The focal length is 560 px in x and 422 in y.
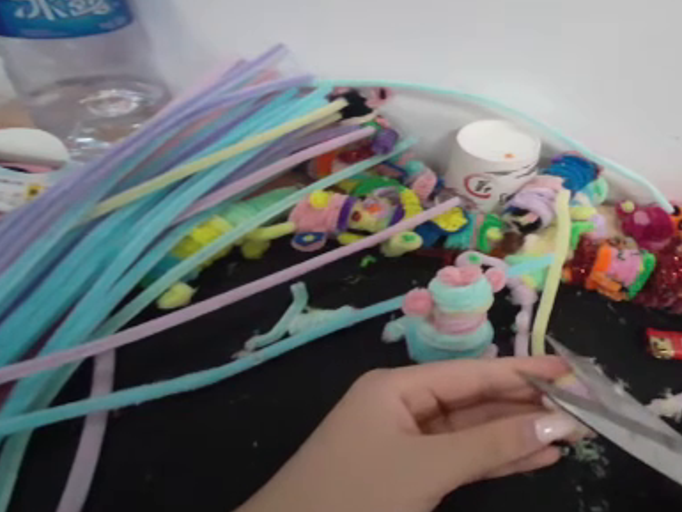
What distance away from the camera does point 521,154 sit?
0.311m

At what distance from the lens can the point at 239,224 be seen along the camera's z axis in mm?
341

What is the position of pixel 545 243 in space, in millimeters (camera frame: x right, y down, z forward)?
(109, -5, 305)

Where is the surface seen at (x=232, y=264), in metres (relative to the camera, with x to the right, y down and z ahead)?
(-0.053, 0.003, 0.357)

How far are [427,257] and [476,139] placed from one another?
9.7 cm

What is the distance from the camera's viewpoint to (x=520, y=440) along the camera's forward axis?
228 mm

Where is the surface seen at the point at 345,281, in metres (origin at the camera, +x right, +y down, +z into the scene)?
(0.004, 0.018, 0.351)

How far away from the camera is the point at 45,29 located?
0.312 metres

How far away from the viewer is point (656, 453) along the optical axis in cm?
21.4

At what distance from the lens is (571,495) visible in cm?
26.0

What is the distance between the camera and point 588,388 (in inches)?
8.93

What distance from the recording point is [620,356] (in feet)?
0.979

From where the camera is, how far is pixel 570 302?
0.318 meters
